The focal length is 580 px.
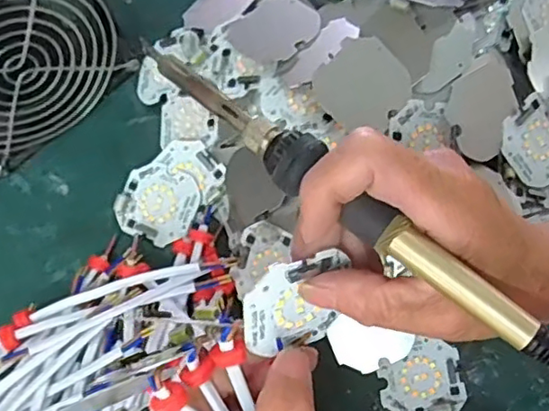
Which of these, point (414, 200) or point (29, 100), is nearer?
point (414, 200)

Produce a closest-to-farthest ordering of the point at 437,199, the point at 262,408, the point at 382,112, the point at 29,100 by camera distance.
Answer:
the point at 437,199, the point at 262,408, the point at 382,112, the point at 29,100

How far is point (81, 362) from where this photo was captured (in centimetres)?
32.9

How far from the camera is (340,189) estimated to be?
192 mm

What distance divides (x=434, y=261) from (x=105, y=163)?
0.256 meters

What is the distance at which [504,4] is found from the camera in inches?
13.56

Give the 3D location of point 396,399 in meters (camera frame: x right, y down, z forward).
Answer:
(0.068, 0.108, 0.308)

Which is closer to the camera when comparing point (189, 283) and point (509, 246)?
point (509, 246)

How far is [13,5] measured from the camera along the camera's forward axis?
33.5 centimetres

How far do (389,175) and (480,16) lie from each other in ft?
0.639

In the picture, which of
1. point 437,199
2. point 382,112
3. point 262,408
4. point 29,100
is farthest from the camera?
point 29,100

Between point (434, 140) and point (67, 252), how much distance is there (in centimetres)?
22.9

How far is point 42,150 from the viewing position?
40.8 cm

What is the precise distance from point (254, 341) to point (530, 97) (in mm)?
214

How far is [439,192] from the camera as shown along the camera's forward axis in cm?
19.4

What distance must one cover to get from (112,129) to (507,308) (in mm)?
289

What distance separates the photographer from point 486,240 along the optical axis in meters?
0.202

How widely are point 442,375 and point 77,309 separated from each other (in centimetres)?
20.7

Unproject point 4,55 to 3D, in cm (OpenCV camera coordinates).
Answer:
(-13.8, -7.6, 34.8)

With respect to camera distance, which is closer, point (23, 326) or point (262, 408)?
point (262, 408)

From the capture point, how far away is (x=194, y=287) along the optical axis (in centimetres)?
33.4

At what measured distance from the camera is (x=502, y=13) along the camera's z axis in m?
0.342

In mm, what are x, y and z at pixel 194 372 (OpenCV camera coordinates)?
(-29, 64, 224)
